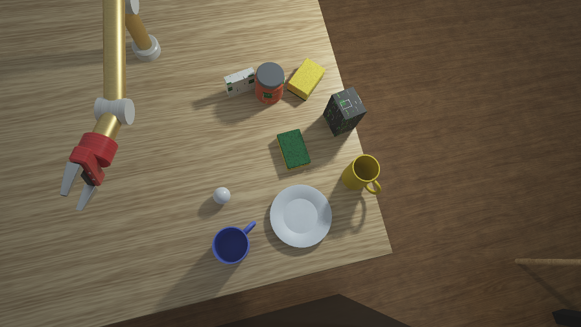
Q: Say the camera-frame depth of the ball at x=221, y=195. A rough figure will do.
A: 798 millimetres
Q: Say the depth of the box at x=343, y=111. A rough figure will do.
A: 811 millimetres
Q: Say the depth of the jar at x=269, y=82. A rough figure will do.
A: 831 millimetres
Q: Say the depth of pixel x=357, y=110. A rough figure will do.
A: 815 millimetres
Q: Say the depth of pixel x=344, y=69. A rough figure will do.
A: 1930 millimetres
